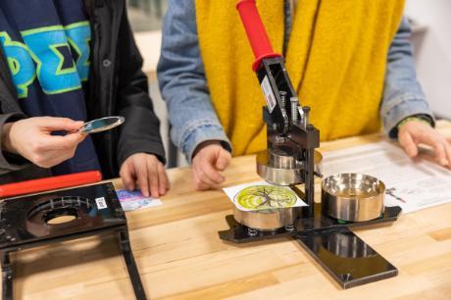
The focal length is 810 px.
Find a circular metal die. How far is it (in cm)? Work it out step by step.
Pixel: (283, 167)
Endpoints: (257, 167), (321, 168)
Size in pixels = √((321 − 257)² + (168 − 167)²) = 64 px
Actual size ≈ 9.1 cm
Depth = focal length × actual size / size in pixels = 810 × 9.1 / 64 = 115.2 cm
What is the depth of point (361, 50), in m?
1.50
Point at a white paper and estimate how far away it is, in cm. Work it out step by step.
Pixel: (241, 187)
Endpoints: (224, 190), (306, 204)
Size in pixels = √((306 − 224)² + (204 − 190)²) = 83 px
Actual size ≈ 12.3 cm
Depth = focal length × actual size / size in pixels = 810 × 12.3 / 83 = 120.0 cm
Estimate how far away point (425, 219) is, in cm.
119.3
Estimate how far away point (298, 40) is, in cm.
144.4
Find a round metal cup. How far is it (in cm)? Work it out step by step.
Pixel: (266, 218)
Endpoints: (234, 218), (295, 218)
Size in pixels = 295 − 234 = 61 px
Actual size ≈ 8.5 cm
Depth = focal length × actual size / size in pixels = 810 × 8.5 / 61 = 112.9 cm
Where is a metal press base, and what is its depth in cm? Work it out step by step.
Pixel: (328, 246)
Endpoints: (228, 225), (397, 270)
Size in pixels = √((397 − 228)² + (270 − 225)²) = 175 px
Actual size ≈ 23.9 cm
Depth = focal length × actual size / size in pixels = 810 × 23.9 / 175 = 110.6 cm
